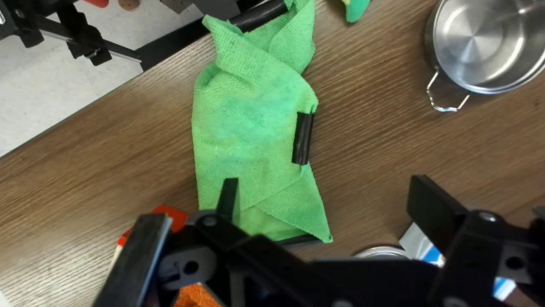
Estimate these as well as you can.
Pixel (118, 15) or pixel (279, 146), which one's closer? pixel (279, 146)
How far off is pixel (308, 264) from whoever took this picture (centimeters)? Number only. 8.9
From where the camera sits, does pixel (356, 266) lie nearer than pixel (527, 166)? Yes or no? yes
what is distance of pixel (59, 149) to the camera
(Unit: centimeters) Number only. 31.8
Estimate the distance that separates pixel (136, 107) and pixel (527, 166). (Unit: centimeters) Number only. 39.2
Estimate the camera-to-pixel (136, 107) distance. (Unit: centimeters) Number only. 30.9
